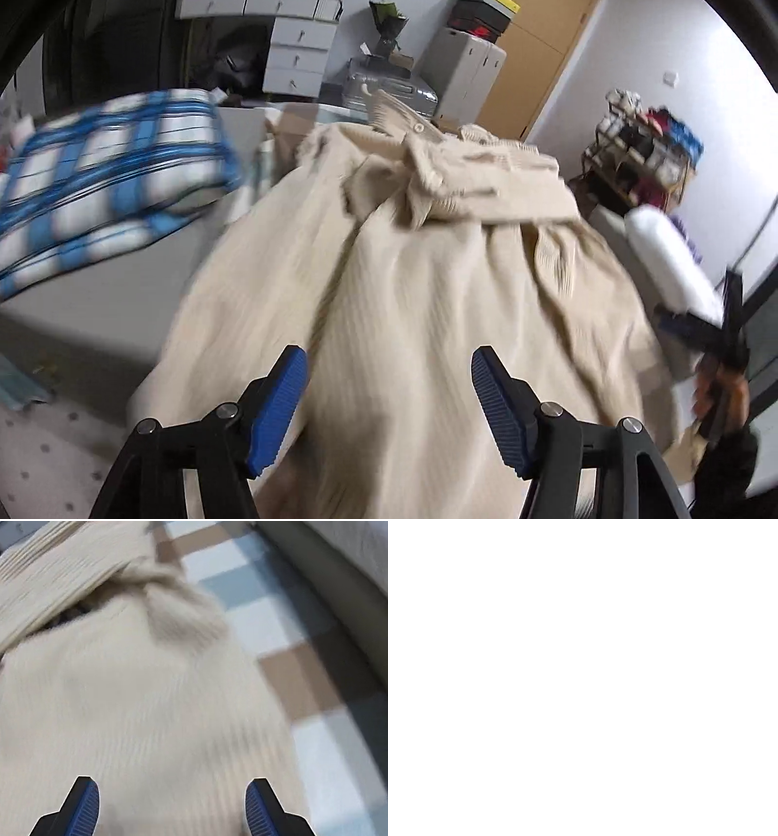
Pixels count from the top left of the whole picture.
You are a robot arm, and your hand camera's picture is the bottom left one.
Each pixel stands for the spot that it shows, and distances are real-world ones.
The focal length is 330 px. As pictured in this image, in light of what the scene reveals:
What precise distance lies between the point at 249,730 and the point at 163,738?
0.152 feet

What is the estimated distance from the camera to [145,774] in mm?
160

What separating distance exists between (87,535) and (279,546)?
187 mm

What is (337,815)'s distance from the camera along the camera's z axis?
0.458 ft

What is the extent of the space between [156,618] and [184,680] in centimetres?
6.4

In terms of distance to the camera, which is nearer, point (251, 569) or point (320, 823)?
point (320, 823)

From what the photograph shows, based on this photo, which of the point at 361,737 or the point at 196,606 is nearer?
the point at 361,737

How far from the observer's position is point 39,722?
0.682 ft

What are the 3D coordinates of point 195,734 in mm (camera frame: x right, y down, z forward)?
(1, 29, 165)

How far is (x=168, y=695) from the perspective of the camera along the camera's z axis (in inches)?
7.60

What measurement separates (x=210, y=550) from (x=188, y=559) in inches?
0.95

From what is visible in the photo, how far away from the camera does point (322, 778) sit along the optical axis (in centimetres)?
15.5

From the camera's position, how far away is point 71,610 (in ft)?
0.917

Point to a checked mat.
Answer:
(277,627)

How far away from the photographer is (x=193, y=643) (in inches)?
8.37

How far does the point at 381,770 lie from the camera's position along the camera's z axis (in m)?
0.146

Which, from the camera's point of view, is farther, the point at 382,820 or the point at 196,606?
the point at 196,606

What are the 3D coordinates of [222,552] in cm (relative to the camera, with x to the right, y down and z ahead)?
(3.0, -12.7, 31.5)
